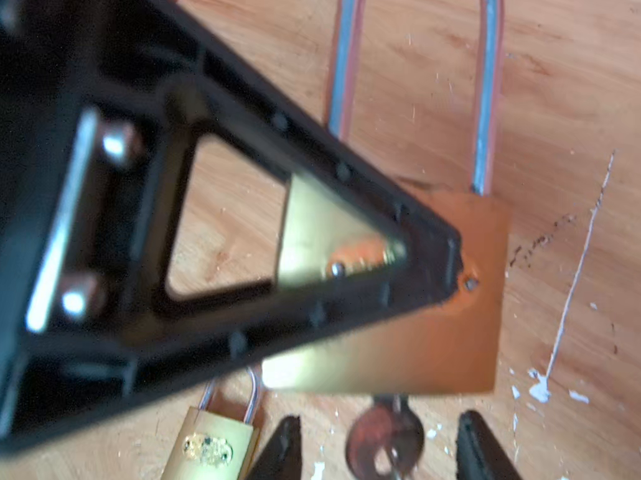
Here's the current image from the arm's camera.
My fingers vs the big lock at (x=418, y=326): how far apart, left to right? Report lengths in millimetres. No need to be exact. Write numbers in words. Right: ten millimetres
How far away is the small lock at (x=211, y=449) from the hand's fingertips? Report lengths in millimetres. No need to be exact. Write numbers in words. Two hundred five millimetres
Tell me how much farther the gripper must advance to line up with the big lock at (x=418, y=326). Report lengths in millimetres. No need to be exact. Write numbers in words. Twelve millimetres
